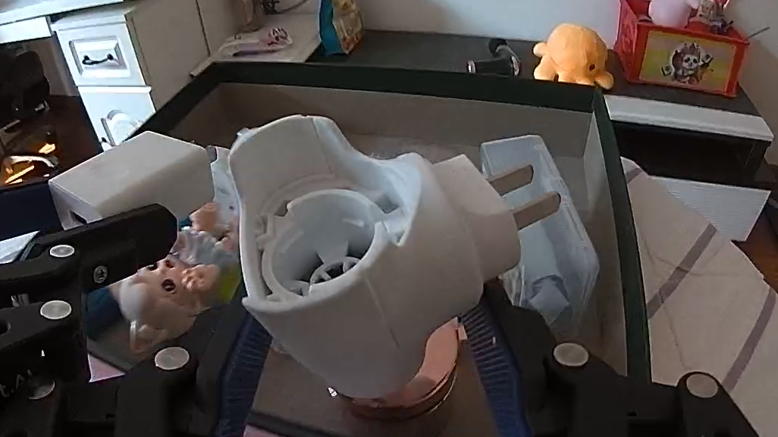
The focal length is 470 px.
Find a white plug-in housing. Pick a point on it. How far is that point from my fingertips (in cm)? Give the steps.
Where the fingertips would meet: pixel (370, 281), depth ≈ 12.9 cm
White plug-in housing: pixel (419, 233), depth ≈ 8.5 cm
Ahead = object depth − fingertip depth = 8.5 − 12.9 = -4.4 cm
Right of the fingertips ≈ 0.9 cm
Down from the fingertips ≈ -2.1 cm
Total distance = √(ahead² + right² + down²) = √((-4.4)² + 0.9² + (-2.1)²) = 5.0 cm
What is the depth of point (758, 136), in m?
0.80
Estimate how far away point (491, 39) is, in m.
1.23
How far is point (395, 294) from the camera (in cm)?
8.1
